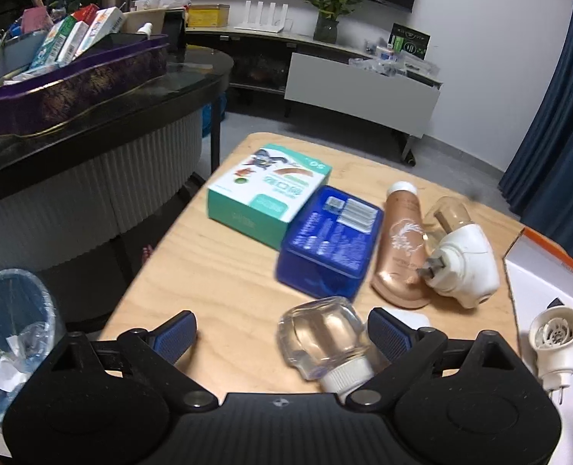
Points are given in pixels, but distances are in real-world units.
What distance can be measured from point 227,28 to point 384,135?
1.01 metres

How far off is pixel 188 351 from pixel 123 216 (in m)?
0.30

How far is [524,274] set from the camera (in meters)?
0.24

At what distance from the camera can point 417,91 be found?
95.0 cm

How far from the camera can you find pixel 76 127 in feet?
0.69

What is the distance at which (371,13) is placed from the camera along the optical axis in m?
1.11

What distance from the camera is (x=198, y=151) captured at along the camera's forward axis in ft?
1.78

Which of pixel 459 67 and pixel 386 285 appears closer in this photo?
pixel 386 285

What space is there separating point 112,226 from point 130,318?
0.880 feet

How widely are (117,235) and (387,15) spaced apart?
1.56 metres

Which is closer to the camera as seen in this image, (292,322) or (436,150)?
(292,322)

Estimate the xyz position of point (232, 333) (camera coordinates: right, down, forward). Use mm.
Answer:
(-32, 60, 160)

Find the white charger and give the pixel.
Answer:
(414, 317)

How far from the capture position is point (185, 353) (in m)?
0.14

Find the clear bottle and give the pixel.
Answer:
(320,339)

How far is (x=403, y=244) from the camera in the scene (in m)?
0.21

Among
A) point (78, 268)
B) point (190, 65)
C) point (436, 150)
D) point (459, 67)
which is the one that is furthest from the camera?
point (436, 150)

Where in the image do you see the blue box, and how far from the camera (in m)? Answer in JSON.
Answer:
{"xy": [330, 241], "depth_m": 0.182}

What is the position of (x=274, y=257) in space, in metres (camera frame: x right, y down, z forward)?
(-0.009, 0.018, 0.211)

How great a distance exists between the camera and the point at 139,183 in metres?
0.38
